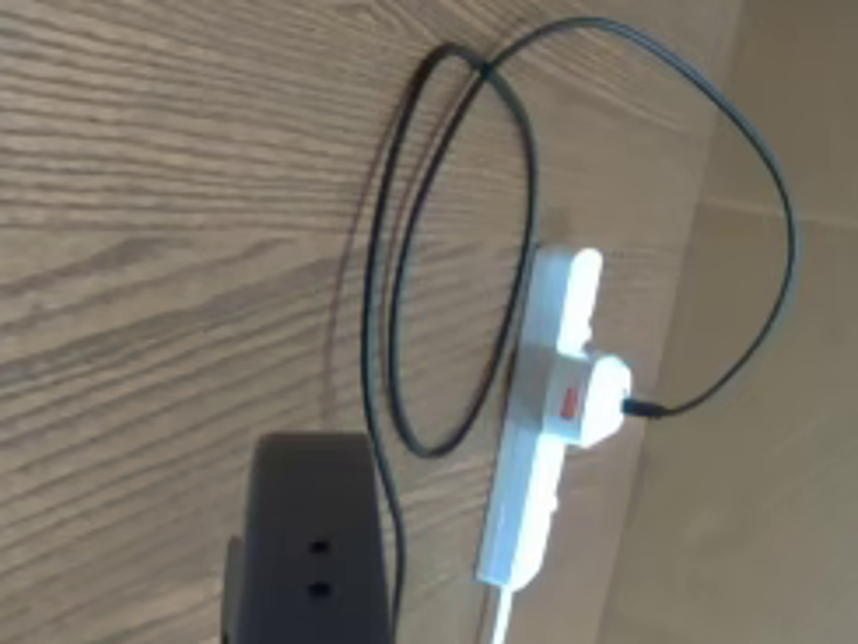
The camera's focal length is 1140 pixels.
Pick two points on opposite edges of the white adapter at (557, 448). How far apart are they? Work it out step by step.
Actual size ≈ 20.8 cm
Edge pixels: (534, 577), (594, 250)
Apparent size = √((594 - 534)² + (577 - 250)²) = 332 px
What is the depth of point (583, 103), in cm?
64.8
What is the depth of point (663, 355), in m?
1.01
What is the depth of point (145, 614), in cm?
39.0
